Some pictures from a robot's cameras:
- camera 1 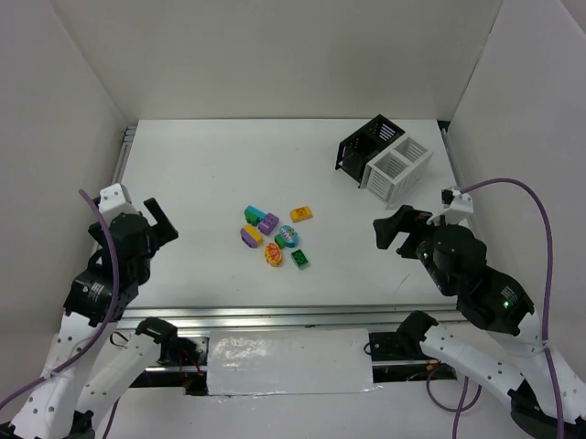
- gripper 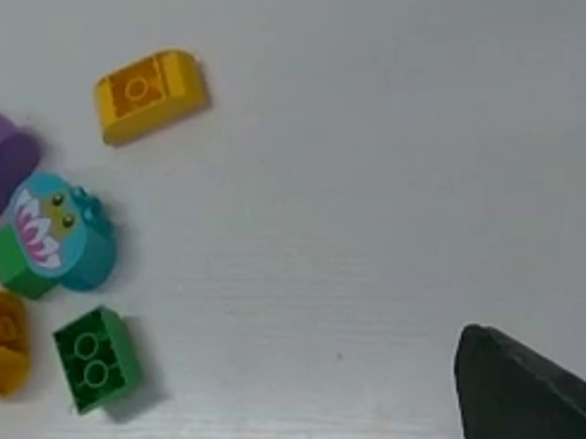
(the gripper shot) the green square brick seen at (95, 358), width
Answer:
3.9 cm.
